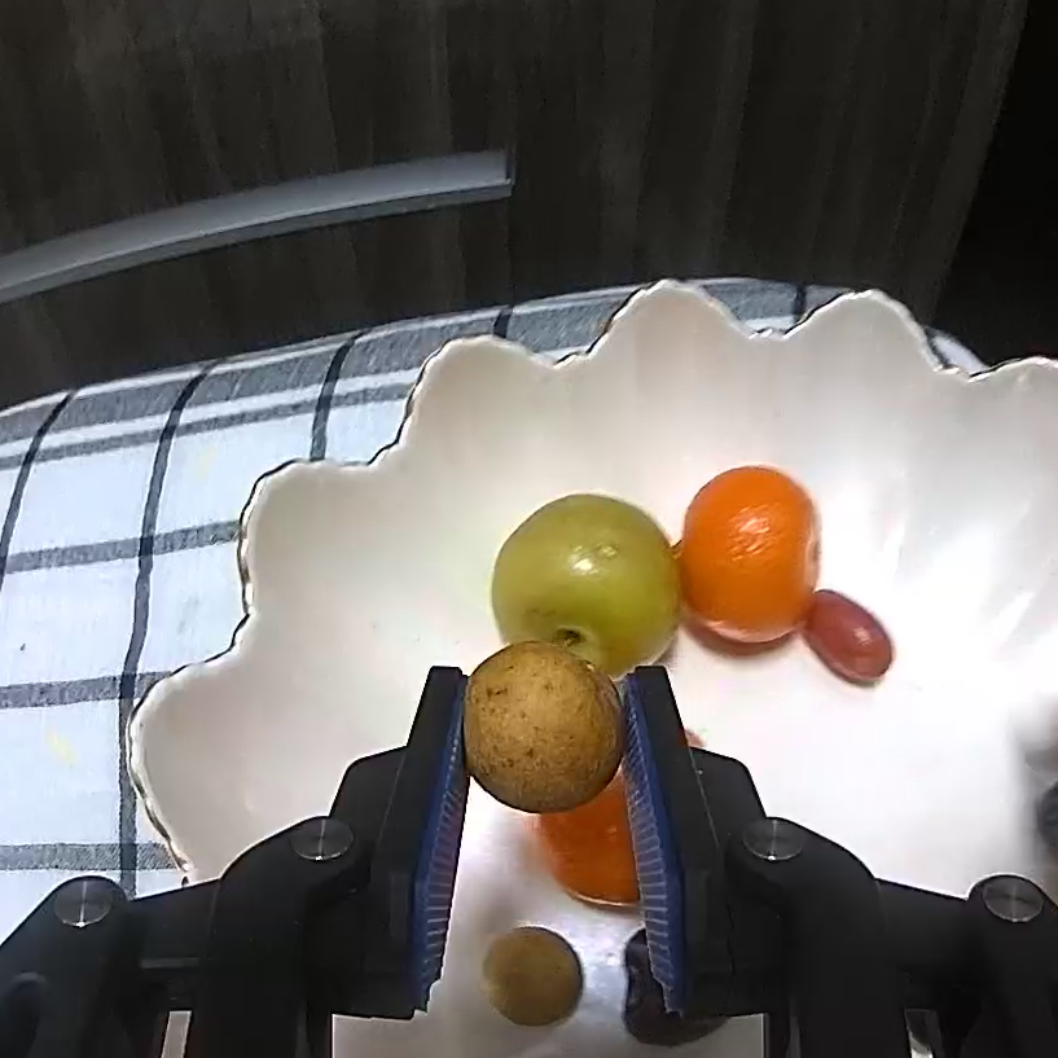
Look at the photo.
The small tan fruit located at (543, 709) is approximately 2.1 centimeters in width.
Out of the small tan fruit located at (543, 709) and the green fruit located at (587, 575), closest to the camera is the small tan fruit.
